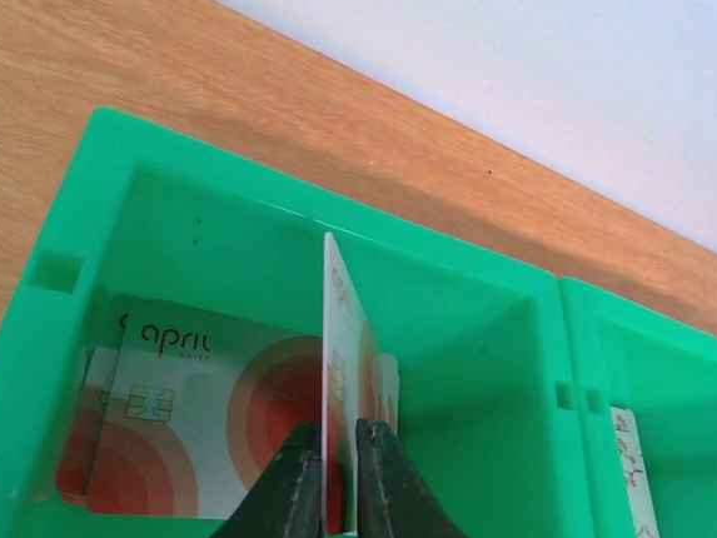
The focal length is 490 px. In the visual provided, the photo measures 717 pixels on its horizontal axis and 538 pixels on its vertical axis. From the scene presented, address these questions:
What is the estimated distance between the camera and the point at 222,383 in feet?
0.463

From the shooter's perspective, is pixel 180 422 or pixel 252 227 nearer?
pixel 252 227

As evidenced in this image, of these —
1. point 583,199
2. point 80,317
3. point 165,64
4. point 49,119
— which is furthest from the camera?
point 583,199

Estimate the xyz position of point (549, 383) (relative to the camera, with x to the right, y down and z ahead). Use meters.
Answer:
(0.047, 0.028, 0.121)

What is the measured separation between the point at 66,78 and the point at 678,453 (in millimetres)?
281

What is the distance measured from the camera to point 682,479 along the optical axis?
199 millimetres

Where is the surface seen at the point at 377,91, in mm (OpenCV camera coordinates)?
(10, -94, 261)

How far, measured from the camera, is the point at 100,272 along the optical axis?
8.4 cm

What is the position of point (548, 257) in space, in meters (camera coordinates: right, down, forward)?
(0.105, -0.007, 0.276)

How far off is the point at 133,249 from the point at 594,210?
293mm

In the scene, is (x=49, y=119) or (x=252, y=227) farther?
(x=49, y=119)

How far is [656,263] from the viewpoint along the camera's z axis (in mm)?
334

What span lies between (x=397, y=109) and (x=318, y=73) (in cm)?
4.7

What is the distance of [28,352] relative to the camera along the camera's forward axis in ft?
0.230

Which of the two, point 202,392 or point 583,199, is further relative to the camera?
point 583,199

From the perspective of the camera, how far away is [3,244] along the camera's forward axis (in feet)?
0.469

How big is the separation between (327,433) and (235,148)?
0.495ft

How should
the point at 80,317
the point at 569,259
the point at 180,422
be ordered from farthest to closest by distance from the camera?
1. the point at 569,259
2. the point at 180,422
3. the point at 80,317

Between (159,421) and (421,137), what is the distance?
19.5 cm

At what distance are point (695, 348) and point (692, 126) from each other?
0.619ft

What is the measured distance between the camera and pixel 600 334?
0.490ft

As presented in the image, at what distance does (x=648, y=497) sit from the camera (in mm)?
201

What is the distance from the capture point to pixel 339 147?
230 mm
